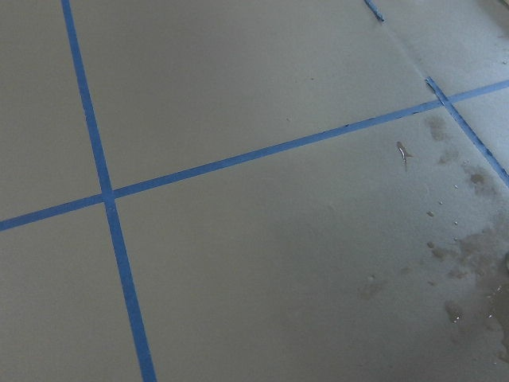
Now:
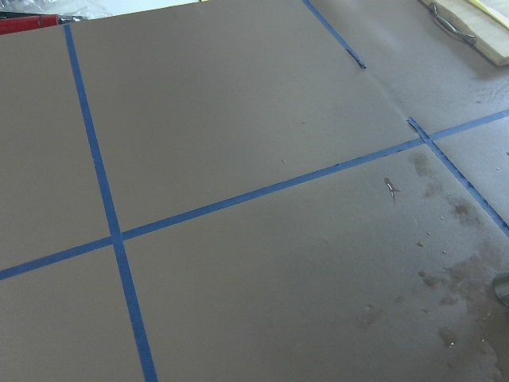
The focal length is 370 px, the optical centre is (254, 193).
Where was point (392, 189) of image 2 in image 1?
[404, 154]
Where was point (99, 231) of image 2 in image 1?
[89, 188]
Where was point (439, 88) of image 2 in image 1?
[462, 46]
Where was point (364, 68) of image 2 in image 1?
[382, 20]
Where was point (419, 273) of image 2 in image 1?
[428, 244]
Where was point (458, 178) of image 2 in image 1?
[476, 145]
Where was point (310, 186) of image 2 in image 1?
[316, 148]
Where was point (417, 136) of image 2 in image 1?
[434, 98]
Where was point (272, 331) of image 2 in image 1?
[269, 298]
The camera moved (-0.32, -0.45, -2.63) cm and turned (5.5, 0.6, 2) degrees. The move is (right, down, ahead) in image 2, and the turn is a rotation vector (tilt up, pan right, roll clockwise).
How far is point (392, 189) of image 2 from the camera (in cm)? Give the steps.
In image 1: (404, 154)
Lens distortion: small
Without the rotation = (404, 154) rotated by (-5.5, -0.6, -2) degrees = (398, 185)
Parallax in x = 398 - 392 = 6 px, too small to triangulate
Depth by eye ≈ 43.7 cm
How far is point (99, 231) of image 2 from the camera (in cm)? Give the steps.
In image 1: (89, 188)
Lens distortion: small
Without the rotation = (89, 188) rotated by (-5.5, -0.6, -2) degrees = (84, 230)
Parallax in x = 84 - 99 = -15 px
Pixels from centre = 84 - 254 = -170 px
Depth = (focal length · move right - pixels from centre · move ahead) / parallax = (370 · (-0.32) - (-170) · (-2.63)) / (-15) = (-118.4 - 447.1) / (-15) = -565.5 / (-15) = 37.7 cm
